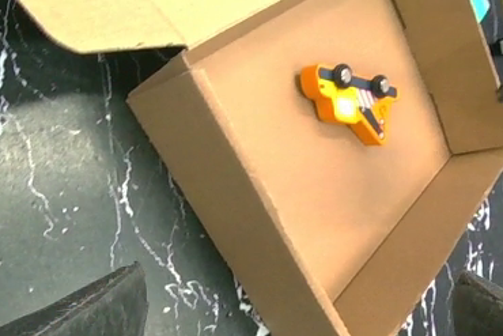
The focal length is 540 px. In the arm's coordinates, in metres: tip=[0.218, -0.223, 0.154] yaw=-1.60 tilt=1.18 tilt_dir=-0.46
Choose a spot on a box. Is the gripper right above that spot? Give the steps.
Box: at (335, 229)
Where the gripper would land: (85, 281)
Gap right in the picture ~ 0.169 m
Gap up in the picture ~ 0.037 m
Picture right, in the arm's axes = (cos(yaw), sin(yaw)) = (cos(-1.60), sin(-1.60)) = (-0.029, -1.000)
Picture up, in the arm's axes = (-sin(yaw), cos(yaw)) = (1.000, -0.029)
Move = gap right * picture right + gap up * picture up = 0.169 * (-0.029, -1.000) + 0.037 * (1.000, -0.029) = (0.032, -0.170) m
Target = tip + move = (0.218, -0.223) + (0.032, -0.170) = (0.250, -0.393) m
Distance to move = sqrt(0.032**2 + (-0.170)**2) = 0.173 m
Lined up (within 0.02 m)? 0.173 >= 0.02, so no
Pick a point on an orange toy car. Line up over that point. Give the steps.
Orange toy car: at (350, 99)
Where the gripper would land: (85, 281)
Gap right in the picture ~ 0.160 m
Gap up in the picture ~ 0.121 m
Picture right, in the arm's axes = (cos(yaw), sin(yaw)) = (cos(-1.60), sin(-1.60)) = (-0.029, -1.000)
Picture up, in the arm's axes = (-sin(yaw), cos(yaw)) = (1.000, -0.029)
Move = gap right * picture right + gap up * picture up = 0.160 * (-0.029, -1.000) + 0.121 * (1.000, -0.029) = (0.116, -0.164) m
Target = tip + move = (0.218, -0.223) + (0.116, -0.164) = (0.334, -0.387) m
Distance to move = sqrt(0.116**2 + (-0.164)**2) = 0.201 m
Lined up already (within 0.02 m)? 0.201 >= 0.02, so no
